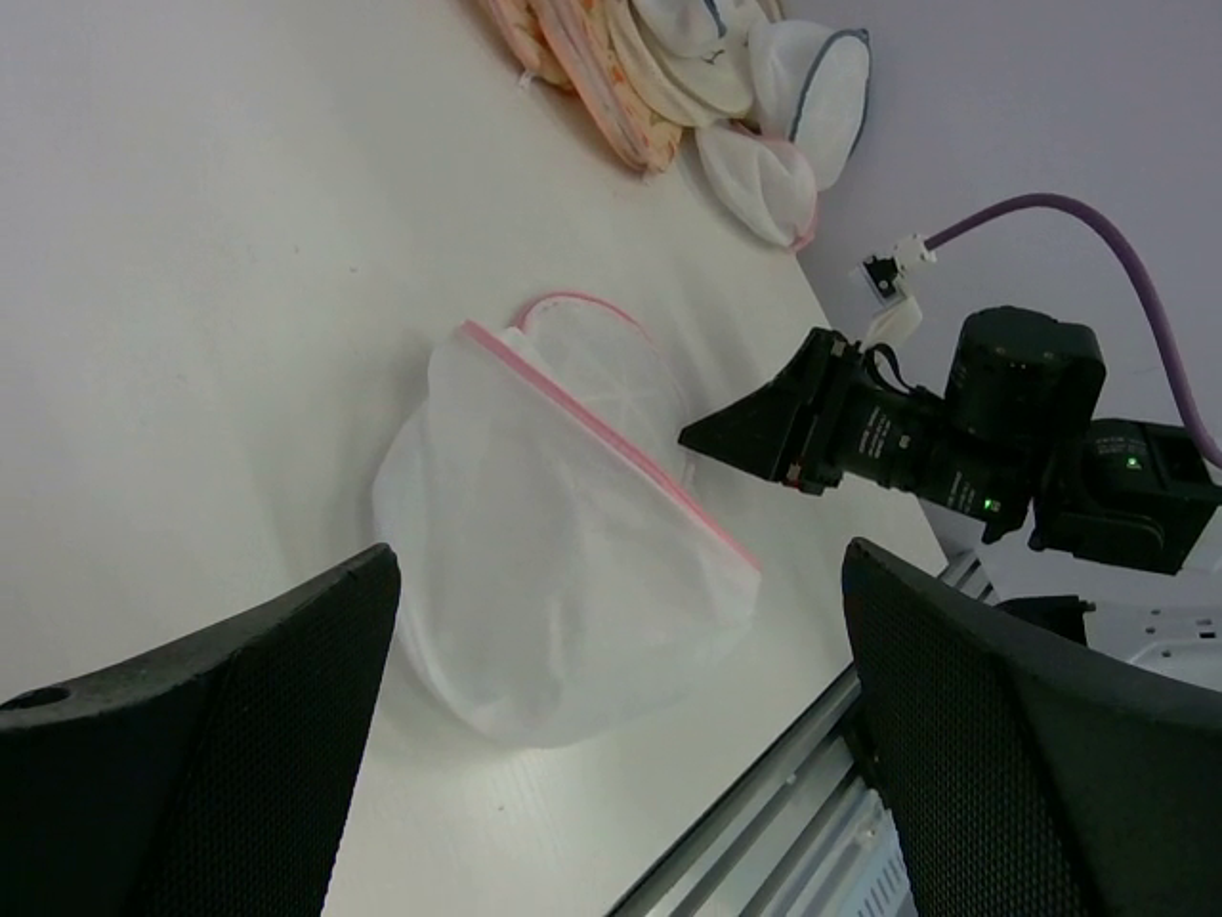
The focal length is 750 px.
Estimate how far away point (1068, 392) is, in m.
0.37
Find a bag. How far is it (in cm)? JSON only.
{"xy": [575, 591], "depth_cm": 30.9}
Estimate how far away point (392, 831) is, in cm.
29.7
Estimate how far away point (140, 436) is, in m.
0.29
